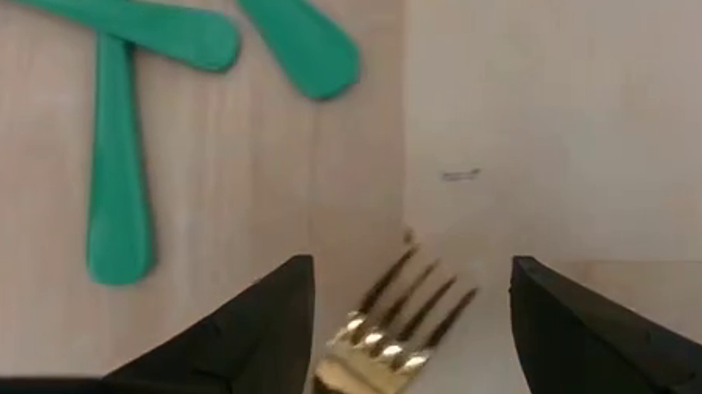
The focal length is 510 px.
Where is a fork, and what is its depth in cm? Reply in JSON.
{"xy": [372, 362], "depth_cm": 15.0}
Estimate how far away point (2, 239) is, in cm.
16.7
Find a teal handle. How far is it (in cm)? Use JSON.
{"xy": [192, 35], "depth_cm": 15.7}
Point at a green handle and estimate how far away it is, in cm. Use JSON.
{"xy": [314, 49], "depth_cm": 15.4}
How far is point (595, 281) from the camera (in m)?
0.145
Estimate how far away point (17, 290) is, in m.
0.167
